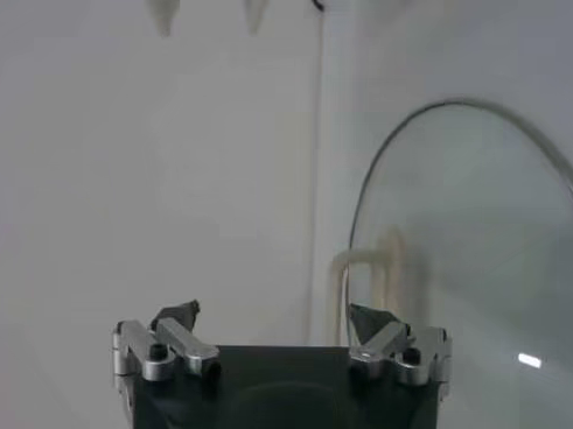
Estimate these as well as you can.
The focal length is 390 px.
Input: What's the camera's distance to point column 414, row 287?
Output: 11.2 in
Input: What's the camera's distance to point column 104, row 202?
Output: 20.8 in
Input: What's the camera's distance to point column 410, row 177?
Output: 11.7 in
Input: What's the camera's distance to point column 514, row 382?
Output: 7.7 in
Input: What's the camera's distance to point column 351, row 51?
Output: 16.8 in
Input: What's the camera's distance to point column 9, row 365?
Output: 20.8 in
